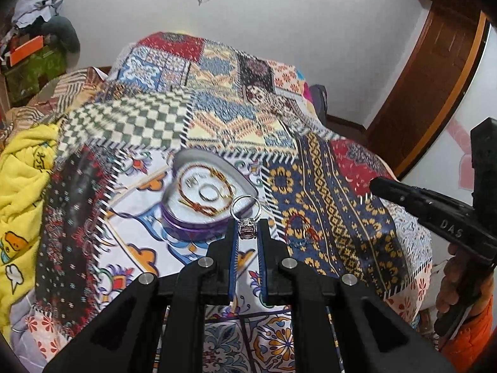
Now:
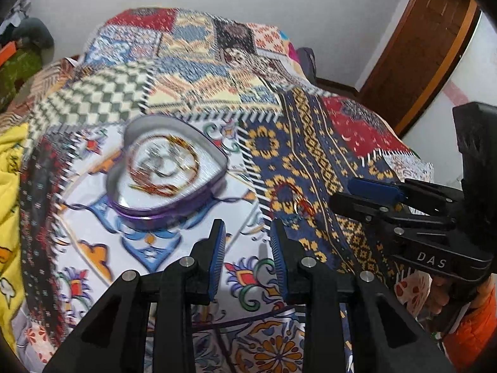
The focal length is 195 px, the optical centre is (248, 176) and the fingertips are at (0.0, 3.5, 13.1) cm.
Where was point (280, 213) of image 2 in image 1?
[292, 237]
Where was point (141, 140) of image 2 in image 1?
[188, 168]
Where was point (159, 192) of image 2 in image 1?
[204, 211]
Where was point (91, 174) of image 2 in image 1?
[139, 190]
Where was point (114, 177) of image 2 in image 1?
[166, 195]
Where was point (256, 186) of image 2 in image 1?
[275, 215]
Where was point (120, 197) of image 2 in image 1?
[171, 213]
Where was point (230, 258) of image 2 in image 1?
[254, 267]
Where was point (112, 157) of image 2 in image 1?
[157, 177]
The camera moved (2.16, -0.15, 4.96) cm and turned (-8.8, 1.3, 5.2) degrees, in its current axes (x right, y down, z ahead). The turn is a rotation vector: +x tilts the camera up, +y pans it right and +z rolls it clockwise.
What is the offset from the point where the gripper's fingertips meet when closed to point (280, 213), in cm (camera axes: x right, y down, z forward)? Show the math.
Same point in image 1: (292, 237)
Lens distortion: too large to triangulate
Depth by eye ≈ 17.5 cm
Right of the camera = (x - centre x) * depth / focal length = (280 - 248) * 17.5 / 195 = 2.9 cm
Down from the camera = (y - centre y) * depth / focal length = (213 - 176) * 17.5 / 195 = 3.3 cm
Offset = (right, down, depth) - fingertips = (2.9, 3.3, 17.5) - (0.0, 3.5, 13.1) = (2.9, -0.2, 4.4) cm
Between the fingers? no
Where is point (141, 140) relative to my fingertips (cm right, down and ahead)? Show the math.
Same point in image 1: (188, 168)
Lens distortion: too large to triangulate
Depth by eye ≈ 15.0 cm
Right of the camera ≈ -9.4 cm
Down from the camera ≈ -3.1 cm
Offset = (right, down, depth) - fingertips = (-9.4, -3.1, 15.0) - (0.0, 3.5, 13.1) = (-9.4, -6.6, 1.9) cm
Between the fingers? no
